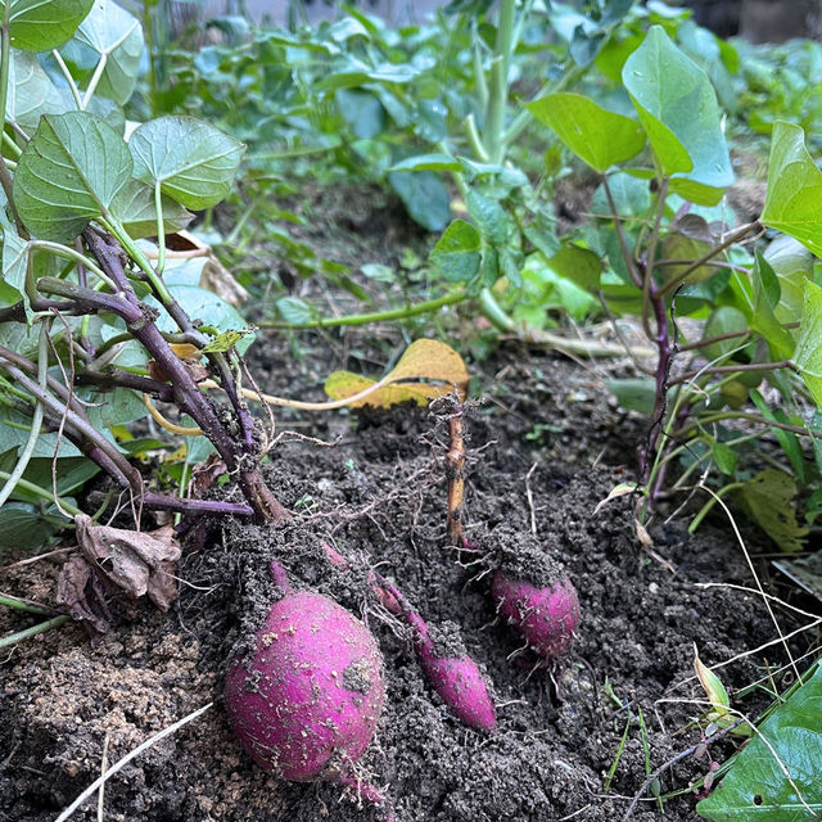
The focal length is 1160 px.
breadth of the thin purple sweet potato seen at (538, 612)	42 millimetres
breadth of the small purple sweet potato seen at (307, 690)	81 millimetres
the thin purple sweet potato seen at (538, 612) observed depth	680 millimetres
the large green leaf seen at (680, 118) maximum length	118 millimetres
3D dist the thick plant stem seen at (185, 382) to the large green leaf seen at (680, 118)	376 millimetres
